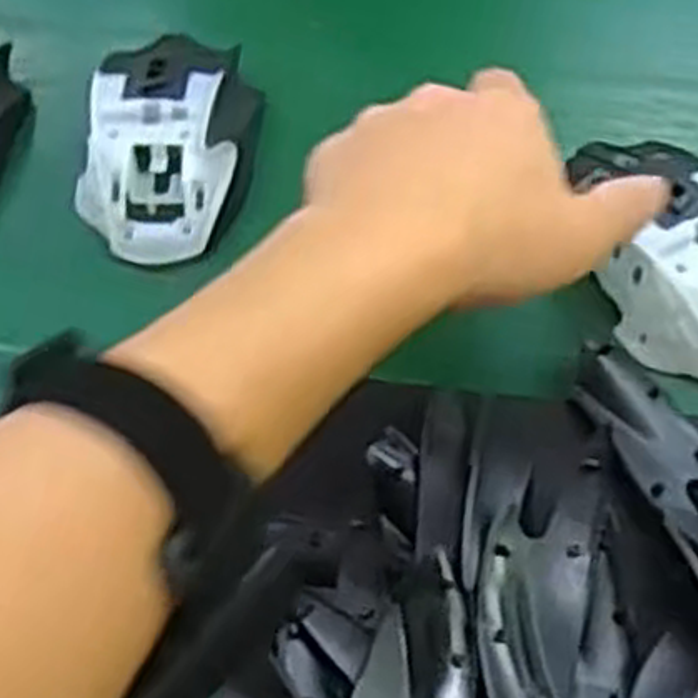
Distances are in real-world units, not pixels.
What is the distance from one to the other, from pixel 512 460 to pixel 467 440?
1.5 cm

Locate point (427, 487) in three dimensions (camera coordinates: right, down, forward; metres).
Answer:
(0.025, 0.044, 0.392)

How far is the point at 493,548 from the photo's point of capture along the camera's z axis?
1.234 ft

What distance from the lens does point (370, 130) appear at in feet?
1.26

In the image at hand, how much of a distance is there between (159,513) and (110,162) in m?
0.25

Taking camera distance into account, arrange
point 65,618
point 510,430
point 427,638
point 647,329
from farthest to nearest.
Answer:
1. point 647,329
2. point 510,430
3. point 427,638
4. point 65,618

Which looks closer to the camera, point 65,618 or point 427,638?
point 65,618

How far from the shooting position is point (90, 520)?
0.26 meters

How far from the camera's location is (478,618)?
1.201 feet

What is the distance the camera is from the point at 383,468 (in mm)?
396

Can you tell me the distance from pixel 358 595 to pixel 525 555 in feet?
0.17

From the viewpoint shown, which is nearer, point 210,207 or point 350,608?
point 350,608

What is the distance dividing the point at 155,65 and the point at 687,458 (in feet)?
0.84

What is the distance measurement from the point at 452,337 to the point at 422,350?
0.01 meters

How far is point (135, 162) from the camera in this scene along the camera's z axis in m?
0.48

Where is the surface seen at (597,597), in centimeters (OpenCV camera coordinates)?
(7.7, 7.7, 38.9)

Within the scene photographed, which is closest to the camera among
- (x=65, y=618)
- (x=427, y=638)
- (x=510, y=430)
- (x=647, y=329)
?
(x=65, y=618)

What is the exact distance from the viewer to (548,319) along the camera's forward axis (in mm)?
481

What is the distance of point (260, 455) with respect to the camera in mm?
288

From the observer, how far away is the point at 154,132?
0.48m

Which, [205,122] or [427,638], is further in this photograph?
[205,122]

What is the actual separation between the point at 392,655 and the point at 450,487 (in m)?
0.06

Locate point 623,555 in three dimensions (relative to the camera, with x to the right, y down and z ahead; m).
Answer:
(0.086, 0.065, 0.393)
